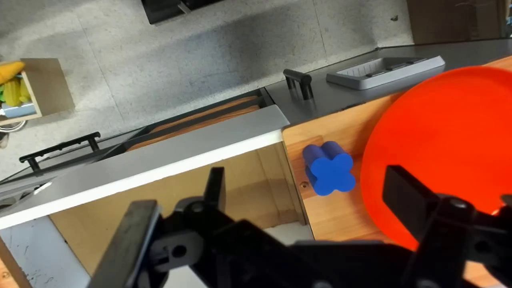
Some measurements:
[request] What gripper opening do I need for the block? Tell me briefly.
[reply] About 4.6 centimeters, judging by the image.
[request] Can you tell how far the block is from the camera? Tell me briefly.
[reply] Depth: 26.2 centimeters.
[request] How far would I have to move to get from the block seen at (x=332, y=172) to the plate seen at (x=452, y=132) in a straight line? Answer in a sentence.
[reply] I get 14.0 centimeters.
